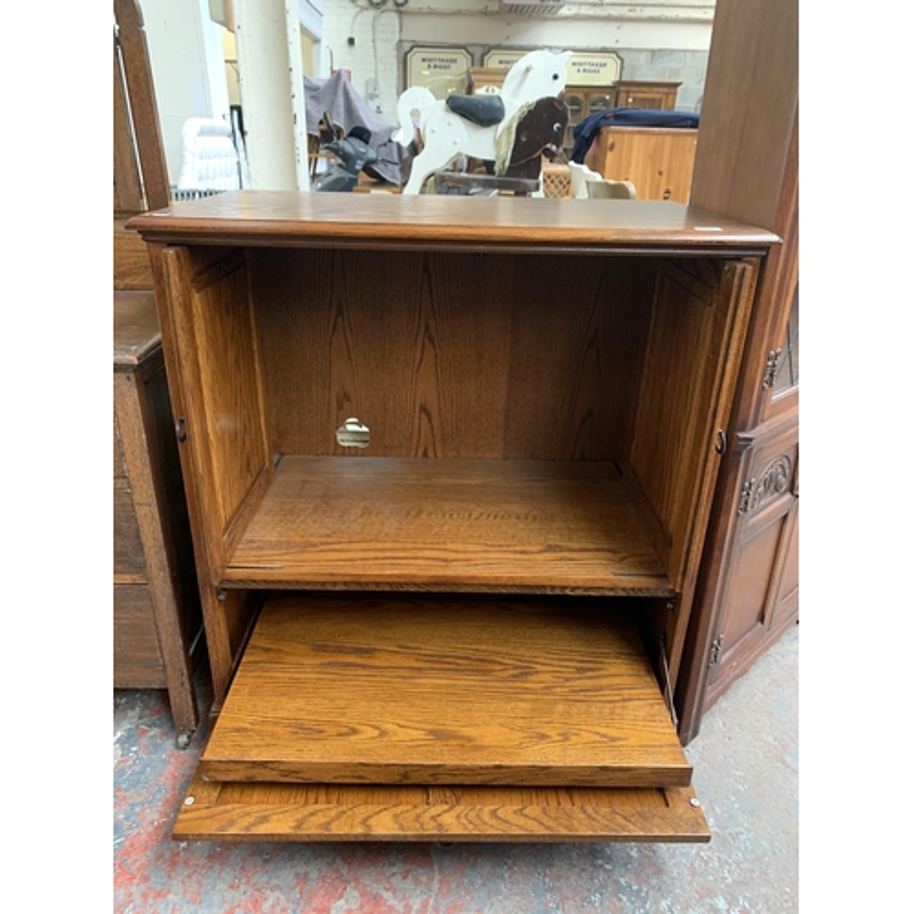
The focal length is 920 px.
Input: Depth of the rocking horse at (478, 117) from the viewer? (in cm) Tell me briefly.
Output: Roughly 359 cm from the viewpoint.
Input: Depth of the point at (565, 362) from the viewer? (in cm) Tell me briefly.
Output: Roughly 183 cm from the viewpoint.
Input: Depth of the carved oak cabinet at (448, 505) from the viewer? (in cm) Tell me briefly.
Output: Roughly 176 cm from the viewpoint.
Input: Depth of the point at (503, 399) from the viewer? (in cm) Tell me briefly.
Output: Roughly 186 cm from the viewpoint.
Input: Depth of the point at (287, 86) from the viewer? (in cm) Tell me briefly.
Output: Roughly 259 cm from the viewpoint.
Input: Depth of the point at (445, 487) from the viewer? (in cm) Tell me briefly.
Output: Roughly 182 cm from the viewpoint.
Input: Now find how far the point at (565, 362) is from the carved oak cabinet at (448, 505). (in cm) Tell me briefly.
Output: I'd say 37 cm.
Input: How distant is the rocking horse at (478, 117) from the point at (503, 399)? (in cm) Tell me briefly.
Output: ~211 cm
